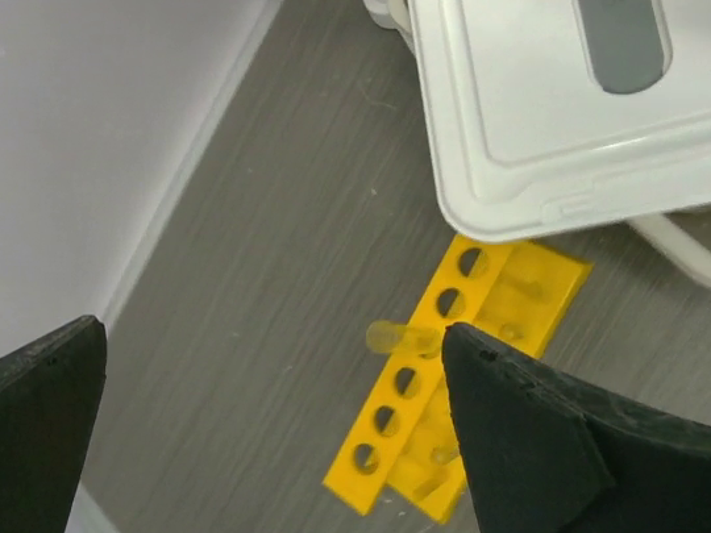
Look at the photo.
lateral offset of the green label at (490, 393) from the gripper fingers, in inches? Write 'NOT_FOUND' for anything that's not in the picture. NOT_FOUND
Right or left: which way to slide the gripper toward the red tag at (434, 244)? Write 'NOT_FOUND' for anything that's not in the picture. NOT_FOUND
Where in the image do you see the yellow six-hole tube rack, and how far from the camera (in inches)? Write 'NOT_FOUND' for anything that's not in the picture. (527, 284), 17.2 in
